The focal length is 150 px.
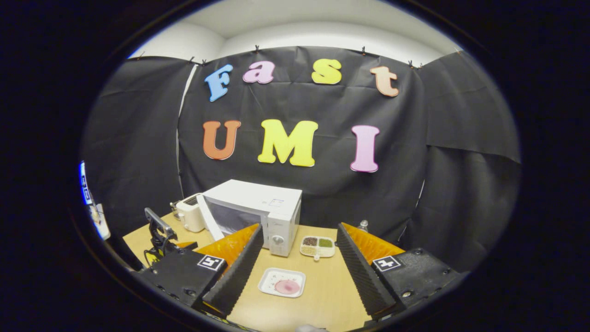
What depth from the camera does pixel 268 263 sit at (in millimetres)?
469

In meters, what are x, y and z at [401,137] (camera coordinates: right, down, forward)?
(0.637, -0.222, 0.717)

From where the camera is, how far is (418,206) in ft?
2.309

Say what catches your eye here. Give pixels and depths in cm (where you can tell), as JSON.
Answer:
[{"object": "white tray", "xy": [282, 283]}, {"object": "microwave", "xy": [272, 212], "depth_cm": 48.2}]

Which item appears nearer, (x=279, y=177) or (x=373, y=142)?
(x=373, y=142)

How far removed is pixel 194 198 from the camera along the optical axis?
644 mm

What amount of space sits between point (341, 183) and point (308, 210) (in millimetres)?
277

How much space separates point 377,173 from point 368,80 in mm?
673

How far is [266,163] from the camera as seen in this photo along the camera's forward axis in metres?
0.899

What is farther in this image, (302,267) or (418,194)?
(418,194)

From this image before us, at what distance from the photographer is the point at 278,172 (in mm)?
894

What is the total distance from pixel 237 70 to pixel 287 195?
1013 millimetres

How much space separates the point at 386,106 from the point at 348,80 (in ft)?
0.989

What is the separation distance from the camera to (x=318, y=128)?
827 millimetres

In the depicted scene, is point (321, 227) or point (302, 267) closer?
point (302, 267)

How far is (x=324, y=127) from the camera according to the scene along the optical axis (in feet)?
2.690

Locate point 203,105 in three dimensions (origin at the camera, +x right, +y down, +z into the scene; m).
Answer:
(-0.667, -0.506, 0.789)

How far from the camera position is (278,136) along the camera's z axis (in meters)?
0.872
